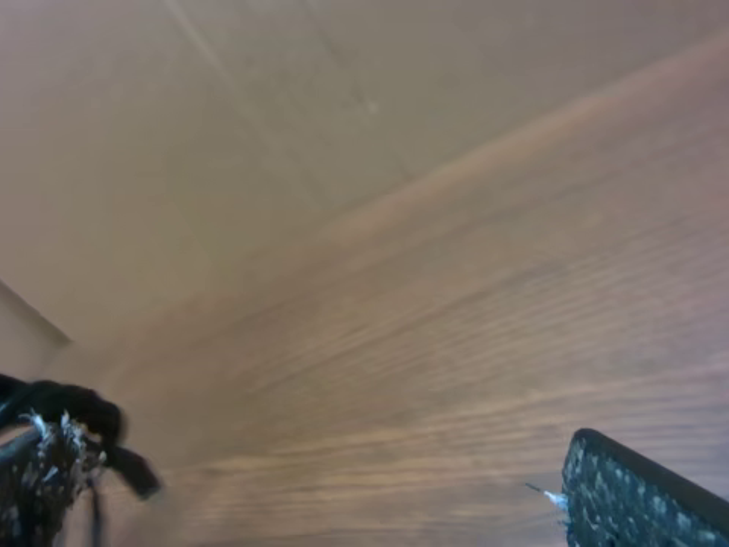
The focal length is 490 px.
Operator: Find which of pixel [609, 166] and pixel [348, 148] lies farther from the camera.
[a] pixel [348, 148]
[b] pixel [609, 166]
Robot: [a] pixel [348, 148]
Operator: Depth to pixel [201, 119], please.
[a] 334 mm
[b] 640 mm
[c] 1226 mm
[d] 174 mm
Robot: [b] 640 mm
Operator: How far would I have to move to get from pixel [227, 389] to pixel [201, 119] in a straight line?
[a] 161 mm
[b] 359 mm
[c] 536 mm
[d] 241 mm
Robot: [b] 359 mm
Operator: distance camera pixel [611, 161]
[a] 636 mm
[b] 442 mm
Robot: [b] 442 mm
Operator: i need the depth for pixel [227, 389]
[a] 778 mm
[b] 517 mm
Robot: [b] 517 mm
